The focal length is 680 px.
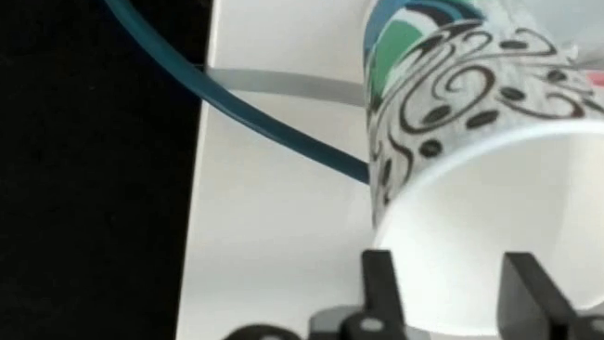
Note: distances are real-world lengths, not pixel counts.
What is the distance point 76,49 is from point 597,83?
3.655ft

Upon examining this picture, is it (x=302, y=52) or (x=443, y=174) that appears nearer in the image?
(x=443, y=174)

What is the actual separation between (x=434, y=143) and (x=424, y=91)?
2.4 cm

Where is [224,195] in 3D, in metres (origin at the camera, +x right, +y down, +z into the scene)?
(-0.037, 0.013, 0.329)

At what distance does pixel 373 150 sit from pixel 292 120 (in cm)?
10.3

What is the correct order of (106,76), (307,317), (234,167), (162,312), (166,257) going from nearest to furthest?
(234,167)
(307,317)
(106,76)
(166,257)
(162,312)

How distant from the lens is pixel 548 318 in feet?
0.429

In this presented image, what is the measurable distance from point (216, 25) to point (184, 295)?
171 millimetres

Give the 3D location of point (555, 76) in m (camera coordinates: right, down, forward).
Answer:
(0.065, -0.024, 0.175)

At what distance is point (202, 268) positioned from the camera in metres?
0.364

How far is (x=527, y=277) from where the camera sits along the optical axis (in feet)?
0.485

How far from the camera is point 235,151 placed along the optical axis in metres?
0.311

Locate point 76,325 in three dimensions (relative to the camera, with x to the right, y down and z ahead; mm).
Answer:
(-589, 408, 1771)

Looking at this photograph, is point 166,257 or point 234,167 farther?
point 166,257

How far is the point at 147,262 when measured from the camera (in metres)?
1.632

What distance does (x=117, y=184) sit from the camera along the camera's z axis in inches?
57.82

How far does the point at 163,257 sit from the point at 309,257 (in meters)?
1.316

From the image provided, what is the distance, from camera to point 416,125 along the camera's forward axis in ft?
0.588

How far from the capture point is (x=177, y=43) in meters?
1.245

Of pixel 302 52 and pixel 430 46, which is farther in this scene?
pixel 302 52

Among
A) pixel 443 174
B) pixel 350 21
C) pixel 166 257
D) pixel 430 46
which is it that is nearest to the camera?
pixel 443 174

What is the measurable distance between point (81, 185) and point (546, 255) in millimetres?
1365

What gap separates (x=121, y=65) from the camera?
127.9 cm
